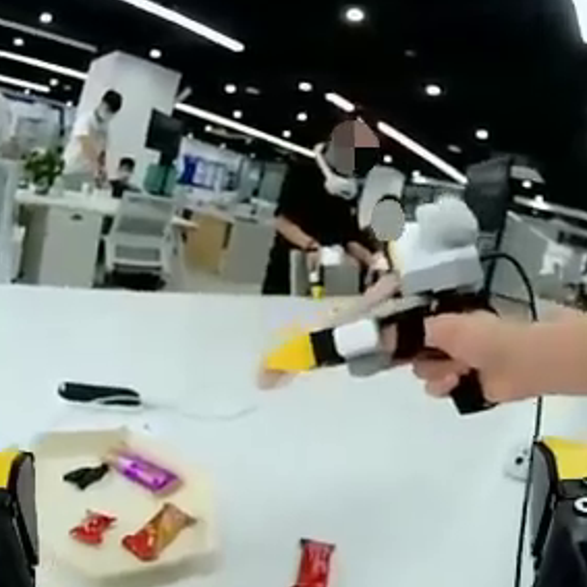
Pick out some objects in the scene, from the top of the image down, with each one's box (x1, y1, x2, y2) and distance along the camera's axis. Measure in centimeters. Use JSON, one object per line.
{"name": "green potted plant", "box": [23, 149, 62, 193], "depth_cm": 279.2}
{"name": "gray office chair", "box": [104, 191, 176, 288], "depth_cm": 301.6}
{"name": "black-handled tool", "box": [58, 382, 141, 407], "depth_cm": 52.1}
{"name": "purple wrapped candy", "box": [110, 450, 180, 496], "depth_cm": 39.4}
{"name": "brown wrapped candy", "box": [120, 502, 197, 562], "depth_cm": 30.5}
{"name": "red candy", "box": [71, 510, 116, 546], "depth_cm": 30.1}

